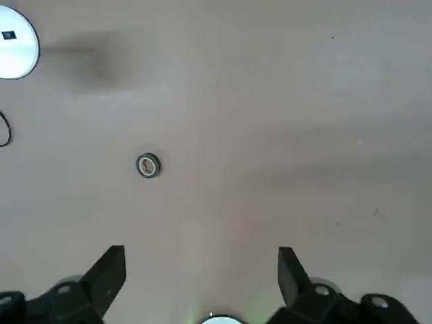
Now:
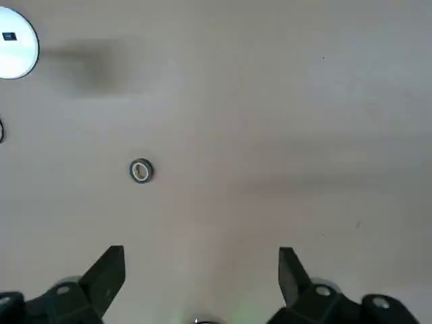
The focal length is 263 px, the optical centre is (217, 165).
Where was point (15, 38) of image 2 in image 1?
[14, 37]
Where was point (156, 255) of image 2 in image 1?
[166, 251]
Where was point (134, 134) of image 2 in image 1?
[139, 130]
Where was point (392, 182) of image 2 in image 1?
[408, 168]
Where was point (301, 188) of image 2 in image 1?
[312, 178]
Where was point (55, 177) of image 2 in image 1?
[63, 176]
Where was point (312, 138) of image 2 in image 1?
[323, 125]
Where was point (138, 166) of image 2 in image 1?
[144, 161]
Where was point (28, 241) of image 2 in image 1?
[39, 241]
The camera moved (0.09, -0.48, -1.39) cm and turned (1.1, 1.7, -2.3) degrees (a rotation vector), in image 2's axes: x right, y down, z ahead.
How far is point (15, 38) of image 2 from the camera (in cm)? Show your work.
In image 1: (14, 37)
Lens distortion: small
Without the rotation = (14, 37) rotated by (-1.1, -1.7, 2.3) degrees = (9, 32)
Parallax in x = 9 − 15 = -6 px, too small to triangulate
Depth by eye ≈ 53.6 cm
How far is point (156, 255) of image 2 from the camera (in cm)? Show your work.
In image 1: (166, 251)
Lens distortion: small
Without the rotation = (166, 251) rotated by (-1.1, -1.7, 2.3) degrees = (154, 255)
Parallax in x = 154 − 156 = -2 px, too small to triangulate
Depth by eye ≈ 63.9 cm
